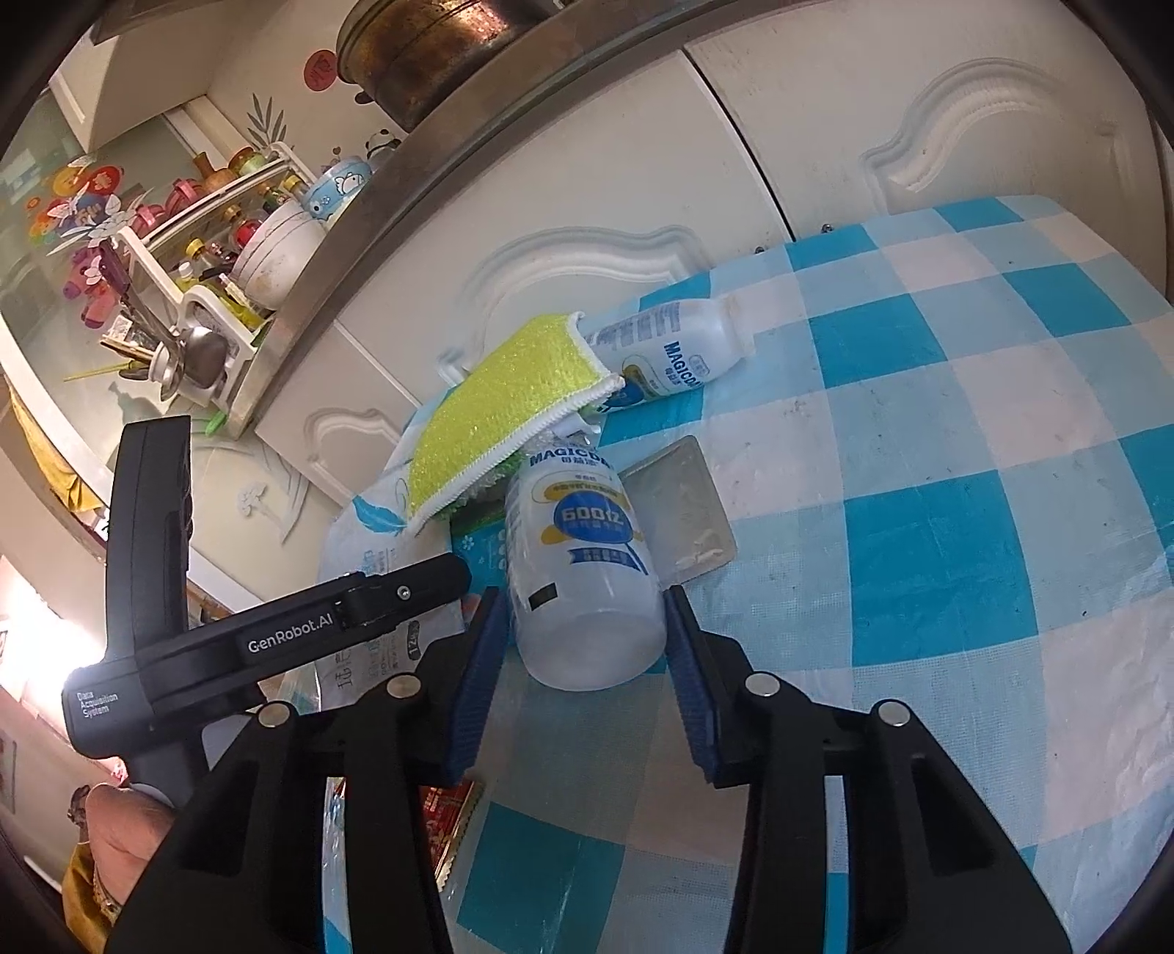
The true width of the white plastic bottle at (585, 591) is four centimetres.
